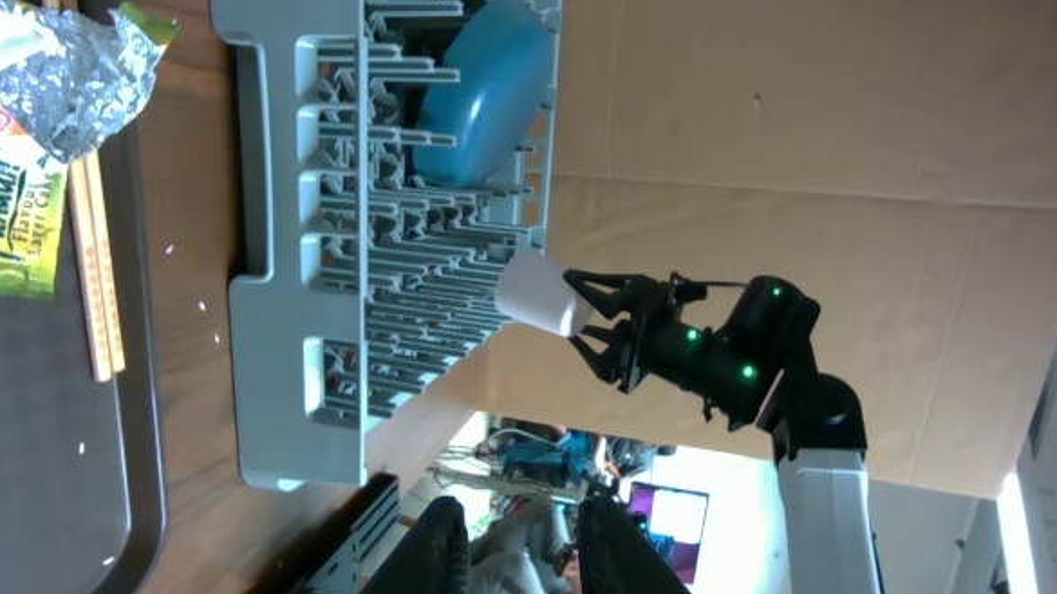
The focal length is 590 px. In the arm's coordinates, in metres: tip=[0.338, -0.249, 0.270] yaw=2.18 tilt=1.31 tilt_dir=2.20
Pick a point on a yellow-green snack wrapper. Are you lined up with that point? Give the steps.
Yellow-green snack wrapper: pixel (2, 179)
Where the gripper would land if lowered straight down: left of the image
Gap right in the image ≈ 0.114 m
Gap up in the image ≈ 0.016 m
Image right, in the arm's axes = (cos(yaw), sin(yaw)) = (cos(2.18), sin(2.18)) = (-0.572, 0.820)
Image up, in the arm's axes = (-sin(yaw), cos(yaw)) = (-0.820, -0.572)
Move = gap right * image right + gap up * image up = 0.114 * (-0.572, 0.820) + 0.016 * (-0.820, -0.572) = (-0.078, 0.084) m
New position = tip + move = (0.338, -0.249) + (-0.078, 0.084) = (0.260, -0.165) m
Distance to move = sqrt((-0.078)^2 + 0.084^2) = 0.115 m
Lined up (within 0.02 m)? 0.115 >= 0.02, so no
